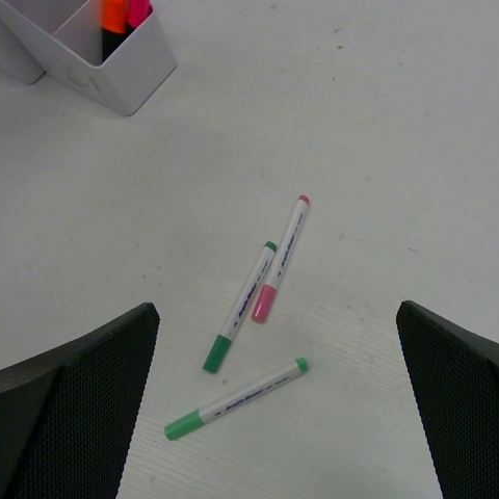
(1) Compared with the jaws, is the green-capped pen at (236, 398) on the left or the right?
Solution: left
(2) Left or right: which way must the jaws travel to line up with the white organiser at (132, 73)?
Solution: left
(3) If the hand keeps moving straight where it points, how far until the fingertips are level with the pink-capped pen at (281, 255)?
Solution: 14.8cm
(4) How far to go forward till I'm level with the white organiser at (132, 73)?
Solution: 33.6cm
